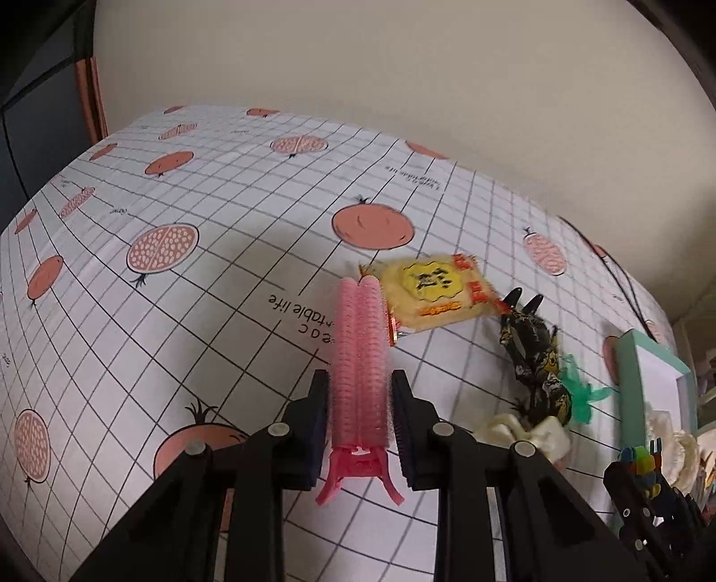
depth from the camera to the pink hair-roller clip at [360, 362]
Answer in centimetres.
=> Roughly 11.5 centimetres
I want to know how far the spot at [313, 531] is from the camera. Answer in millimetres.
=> Roughly 97 millimetres
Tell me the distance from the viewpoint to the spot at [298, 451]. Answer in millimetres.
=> Roughly 70 millimetres
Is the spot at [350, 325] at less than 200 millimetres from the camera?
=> Yes
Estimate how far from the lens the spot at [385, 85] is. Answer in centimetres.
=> Roughly 30.6 centimetres
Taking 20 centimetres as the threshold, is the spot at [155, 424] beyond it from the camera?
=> No
